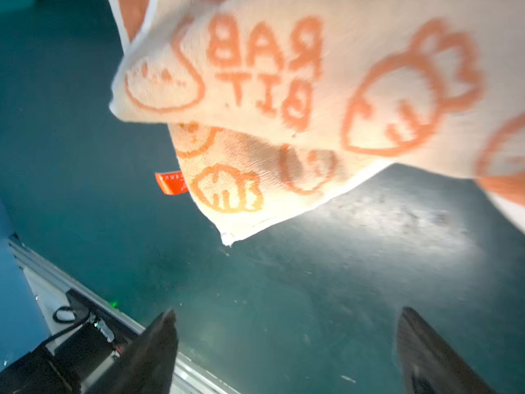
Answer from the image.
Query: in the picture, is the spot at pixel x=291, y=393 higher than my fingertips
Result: No.
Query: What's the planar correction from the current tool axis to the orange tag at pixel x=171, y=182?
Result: You'd move 91 mm left and 31 mm down.
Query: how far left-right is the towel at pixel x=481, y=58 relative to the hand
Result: Should be 73 mm right.
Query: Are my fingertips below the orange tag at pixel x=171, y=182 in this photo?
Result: Yes.
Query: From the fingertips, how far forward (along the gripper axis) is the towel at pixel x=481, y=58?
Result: The towel at pixel x=481, y=58: 42 mm.
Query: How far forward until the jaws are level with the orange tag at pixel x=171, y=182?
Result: 151 mm in the pointing direction.
